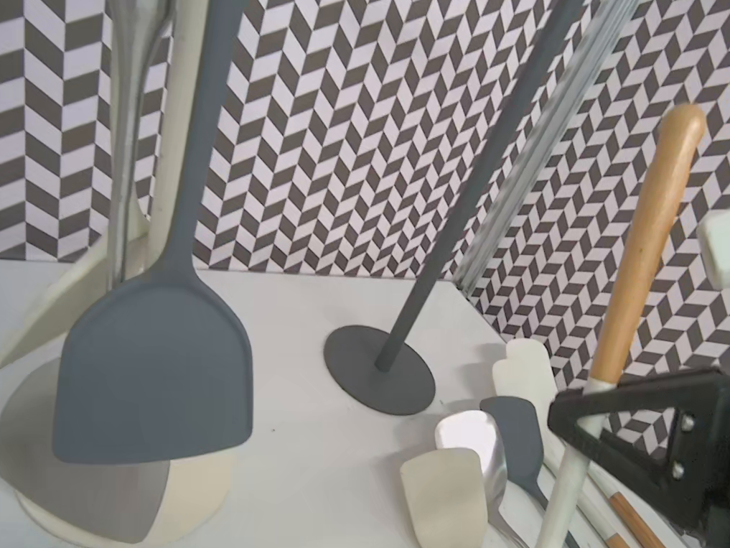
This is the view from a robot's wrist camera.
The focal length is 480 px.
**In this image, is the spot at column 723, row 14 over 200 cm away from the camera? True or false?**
false

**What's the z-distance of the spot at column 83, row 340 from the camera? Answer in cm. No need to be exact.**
23 cm

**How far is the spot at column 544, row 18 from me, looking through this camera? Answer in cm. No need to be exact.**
67 cm

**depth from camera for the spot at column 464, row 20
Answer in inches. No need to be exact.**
24 in

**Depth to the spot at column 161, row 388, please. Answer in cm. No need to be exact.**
25 cm

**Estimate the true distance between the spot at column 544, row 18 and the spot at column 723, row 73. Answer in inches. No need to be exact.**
9 in

